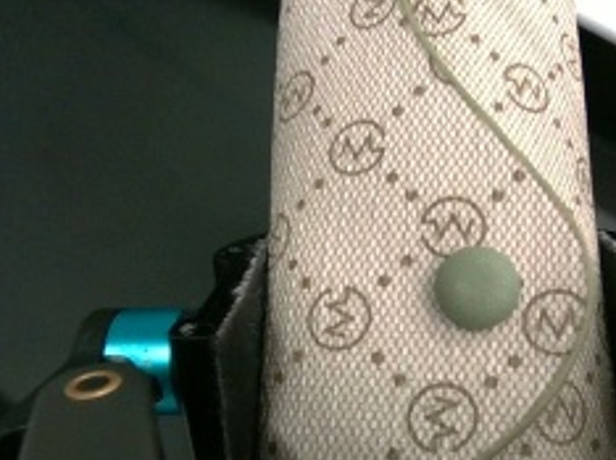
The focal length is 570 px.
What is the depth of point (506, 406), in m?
0.07
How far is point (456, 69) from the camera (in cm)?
8.6
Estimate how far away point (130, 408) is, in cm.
6.2
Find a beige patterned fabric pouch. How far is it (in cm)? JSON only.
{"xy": [443, 335], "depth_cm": 7.7}
